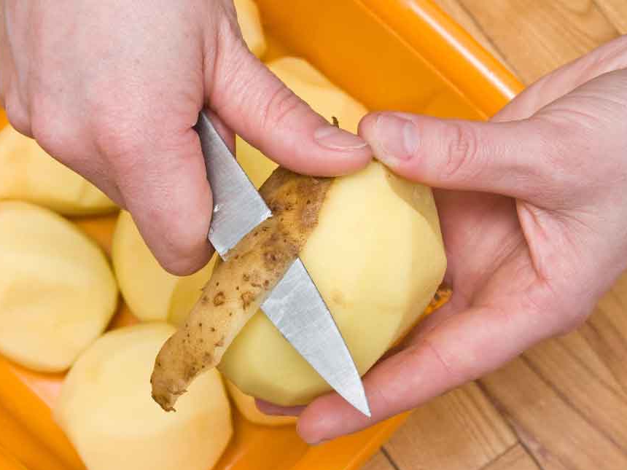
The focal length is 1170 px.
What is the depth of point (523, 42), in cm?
55.8
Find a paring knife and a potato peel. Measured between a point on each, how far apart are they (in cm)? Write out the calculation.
Paring knife: at (296, 283), depth ~ 37.7 cm
Potato peel: at (240, 283), depth ~ 37.0 cm
Difference across the image ~ 1.8 cm
Depth difference = 37.7 - 37.0 = 0.7 cm
Total distance = sqrt(difference across the image**2 + depth difference**2) = sqrt(1.8**2 + 0.7**2) = 1.9 cm
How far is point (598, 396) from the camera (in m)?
0.54
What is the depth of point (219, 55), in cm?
39.8
